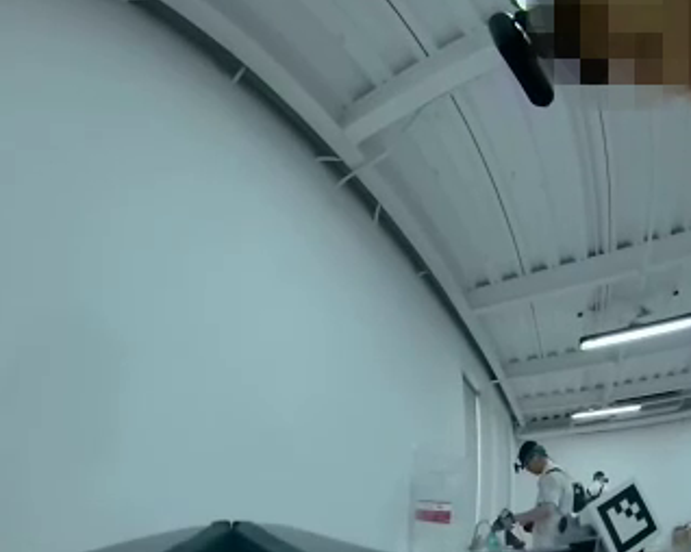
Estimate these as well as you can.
Find the distance between the spot at 342,122 and the spot at 342,201. (in m) Just the number.
Answer:
0.41
Report the depth value at the spot at 446,348. (in m) Just the number.
Answer:
2.72
I'm wondering how far the spot at 346,101 is from the spot at 198,442. (in m) Just the number.
Answer:
1.78
Find the depth of the spot at 520,353. (in m) Just the number.
Answer:
4.15
Let me know the depth of the spot at 342,122. (in m) Just the number.
Answer:
1.72
